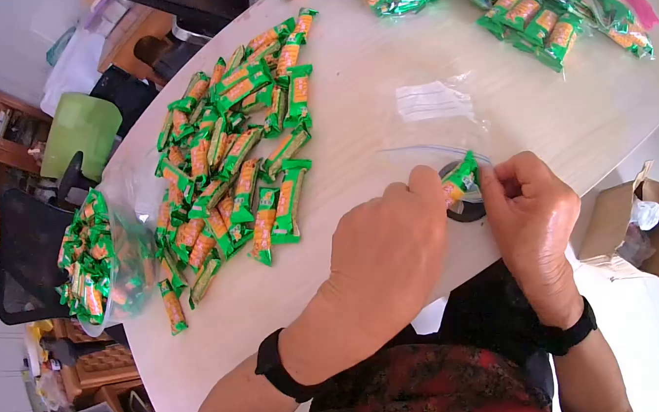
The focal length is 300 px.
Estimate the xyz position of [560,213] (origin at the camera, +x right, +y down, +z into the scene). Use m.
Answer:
(0.168, 0.002, 0.173)

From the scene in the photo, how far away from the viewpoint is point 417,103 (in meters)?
0.27

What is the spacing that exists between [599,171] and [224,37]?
0.63 m

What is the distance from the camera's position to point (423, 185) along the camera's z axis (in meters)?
0.19

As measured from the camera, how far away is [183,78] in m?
0.51

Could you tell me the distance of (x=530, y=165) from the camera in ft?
0.62

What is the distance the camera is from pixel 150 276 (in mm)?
389

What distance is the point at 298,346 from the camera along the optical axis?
0.19 metres

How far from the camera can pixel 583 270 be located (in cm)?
68.0

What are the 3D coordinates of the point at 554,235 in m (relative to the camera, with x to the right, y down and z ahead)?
(0.169, 0.019, 0.180)

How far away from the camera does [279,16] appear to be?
17.60 inches

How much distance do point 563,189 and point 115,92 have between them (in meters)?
1.85

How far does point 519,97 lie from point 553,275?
0.627 ft

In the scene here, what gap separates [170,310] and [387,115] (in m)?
0.38

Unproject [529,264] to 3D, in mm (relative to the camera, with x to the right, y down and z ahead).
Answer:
(157, 44, 196)

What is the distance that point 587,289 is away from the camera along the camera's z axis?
0.67 metres

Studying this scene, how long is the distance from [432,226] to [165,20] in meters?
1.09

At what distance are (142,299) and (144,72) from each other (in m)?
1.06
